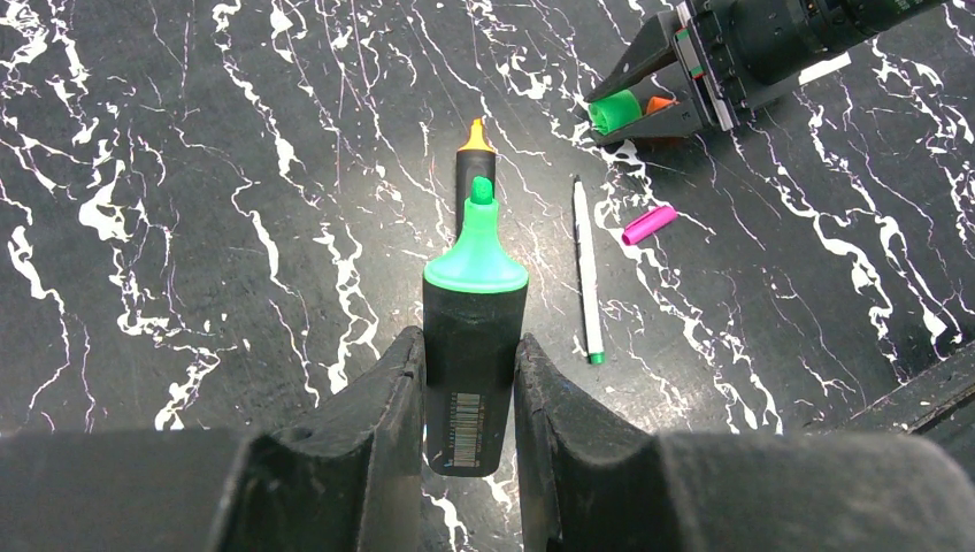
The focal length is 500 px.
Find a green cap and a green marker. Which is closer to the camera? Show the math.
Green cap: pixel (614, 112), depth ~ 36.0 cm
Green marker: pixel (475, 281), depth ~ 12.4 cm
Compare the depths: 12.4 < 36.0
Answer: green marker
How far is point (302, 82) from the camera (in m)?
0.362
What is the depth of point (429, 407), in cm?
14.6
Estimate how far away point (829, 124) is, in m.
0.392
